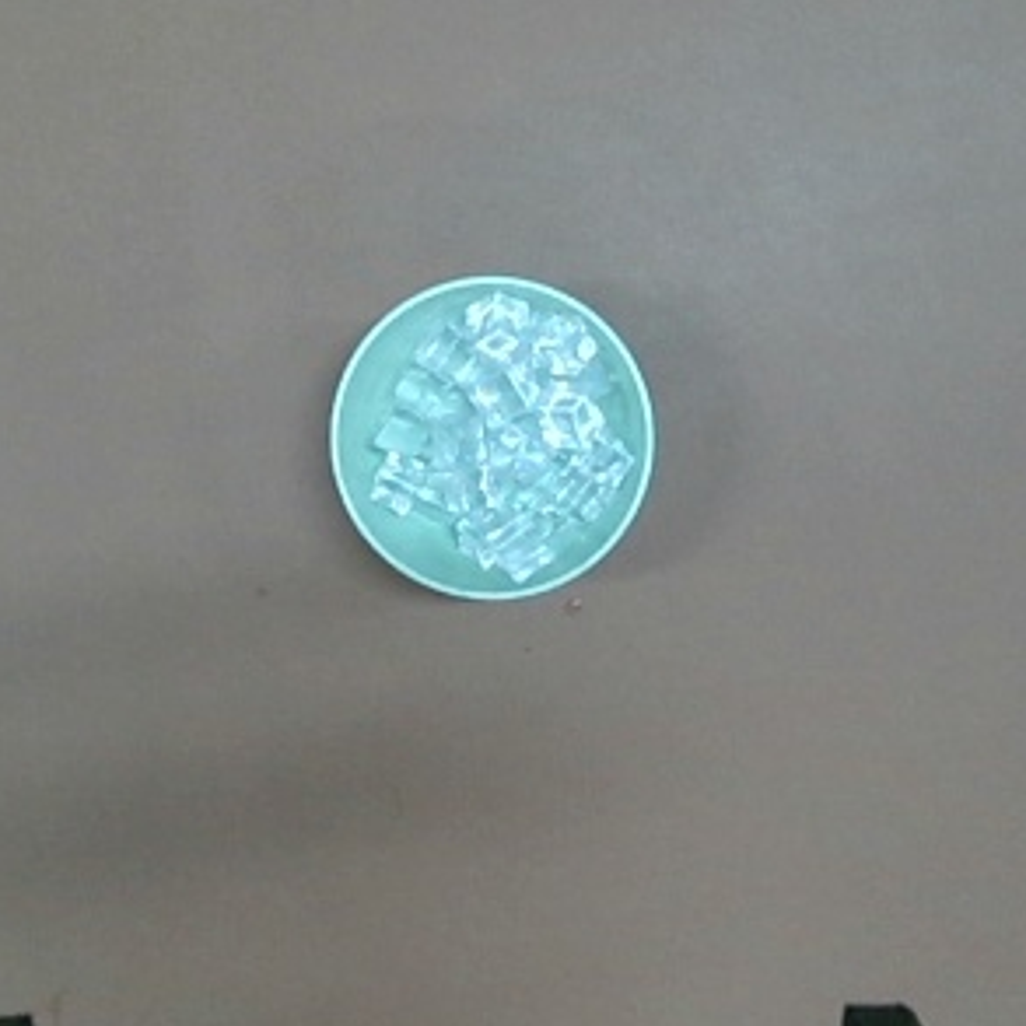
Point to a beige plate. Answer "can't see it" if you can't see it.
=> can't see it
Could a parallel gripper set to 7.1 centimetres close around the ice at (x=505, y=432)? Answer "can't see it" if you can't see it.
=> no
